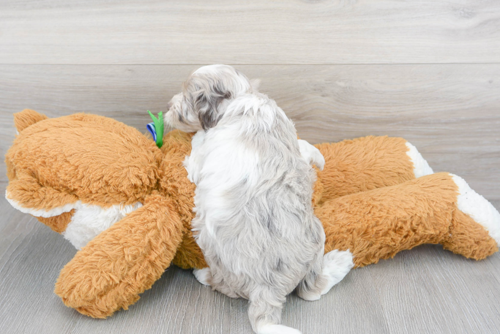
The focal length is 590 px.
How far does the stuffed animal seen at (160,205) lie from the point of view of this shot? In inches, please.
30.3 in.
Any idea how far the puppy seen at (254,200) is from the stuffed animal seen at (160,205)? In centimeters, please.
13.5 cm.
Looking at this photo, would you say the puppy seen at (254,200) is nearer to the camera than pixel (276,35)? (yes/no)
Yes.
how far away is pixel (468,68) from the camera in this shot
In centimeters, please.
91.5 cm.
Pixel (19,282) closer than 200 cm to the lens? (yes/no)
Yes.
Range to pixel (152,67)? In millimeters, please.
913 mm.
